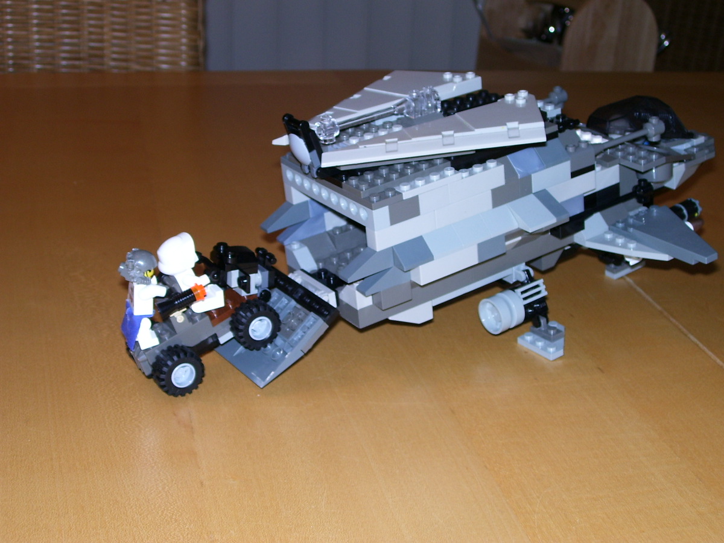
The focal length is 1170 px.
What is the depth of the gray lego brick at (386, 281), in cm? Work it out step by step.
Opposite edges: (357, 290), (408, 272)
Physical span ≈ 2.4 cm
Apparent span = √((408 - 357)² + (290 - 272)²) = 54 px
Distance from the camera = focal length × physical span / apparent span = 1170 × 2.4 / 54 = 52.0 cm
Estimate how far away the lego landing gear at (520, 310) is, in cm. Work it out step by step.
Opposite edges: (503, 290), (554, 359)
Physical span ≈ 4.1 cm
Apparent span = √((554 - 503)² + (359 - 290)²) = 86 px
Distance from the camera = focal length × physical span / apparent span = 1170 × 4.1 / 86 = 55.8 cm
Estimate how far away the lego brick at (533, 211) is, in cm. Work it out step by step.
Opposite edges: (518, 226), (562, 206)
Physical span ≈ 2.2 cm
Apparent span = √((562 - 518)² + (226 - 206)²) = 48 px
Distance from the camera = focal length × physical span / apparent span = 1170 × 2.2 / 48 = 53.6 cm
